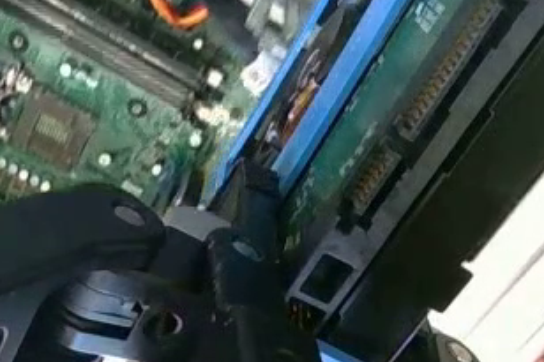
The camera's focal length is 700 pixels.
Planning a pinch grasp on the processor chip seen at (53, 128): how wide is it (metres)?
0.041 m or so.
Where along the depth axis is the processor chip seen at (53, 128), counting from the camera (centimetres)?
42.0 cm or so.
